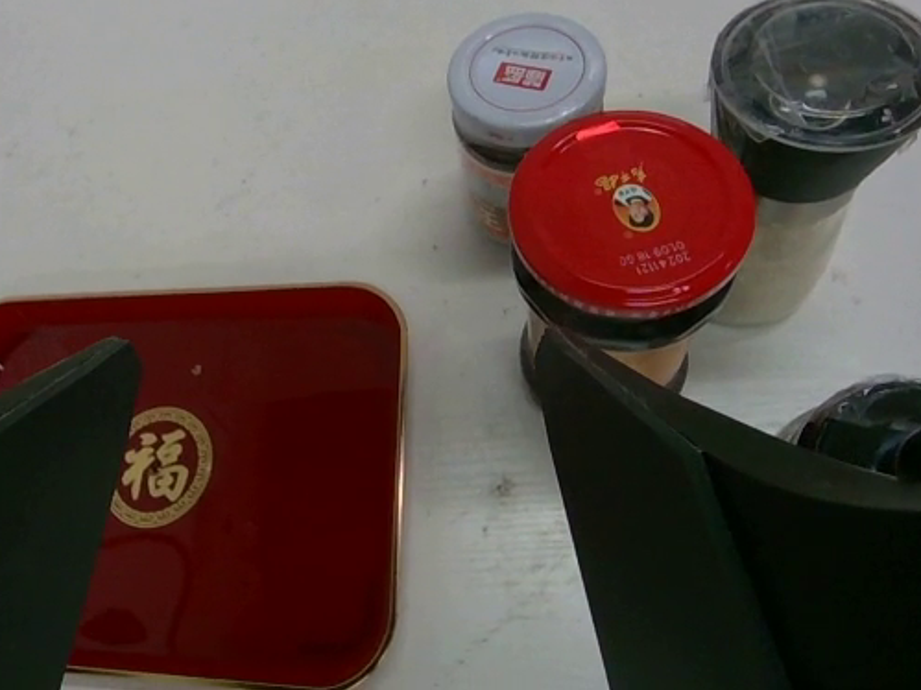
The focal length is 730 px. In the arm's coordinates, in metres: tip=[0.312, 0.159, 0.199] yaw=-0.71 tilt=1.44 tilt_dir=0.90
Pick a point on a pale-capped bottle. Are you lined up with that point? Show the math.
Pale-capped bottle: pixel (526, 82)
Going straight down, the gripper lands at: (453, 532)
Error right in the picture: about 0.053 m
Error up in the picture: about 0.143 m
Picture right, in the arm's axes = (cos(yaw), sin(yaw)) = (cos(-0.71), sin(-0.71)) = (0.758, -0.652)
Picture up, in the arm's axes = (-sin(yaw), cos(yaw)) = (0.652, 0.758)
Move = error right * picture right + error up * picture up = 0.053 * (0.758, -0.652) + 0.143 * (0.652, 0.758) = (0.133, 0.074) m
New position = tip + move = (0.312, 0.159) + (0.133, 0.074) = (0.445, 0.233) m
Length of the move = sqrt(0.133^2 + 0.074^2) = 0.152 m
Lined up (within 0.02 m)? 0.152 >= 0.02, so no
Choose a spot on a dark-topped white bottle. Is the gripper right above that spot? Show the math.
Dark-topped white bottle: pixel (824, 67)
Going straight down, the gripper lands at: (453, 532)
Error right in the picture: about 0.135 m
Error up in the picture: about 0.096 m
Picture right, in the arm's axes = (cos(yaw), sin(yaw)) = (cos(-0.71), sin(-0.71)) = (0.758, -0.652)
Picture up, in the arm's axes = (-sin(yaw), cos(yaw)) = (0.652, 0.758)
Move = error right * picture right + error up * picture up = 0.135 * (0.758, -0.652) + 0.096 * (0.652, 0.758) = (0.165, -0.015) m
New position = tip + move = (0.312, 0.159) + (0.165, -0.015) = (0.477, 0.144) m
Length of the move = sqrt(0.165^2 + (-0.015)^2) = 0.166 m
Lined up (within 0.02 m)? 0.166 >= 0.02, so no
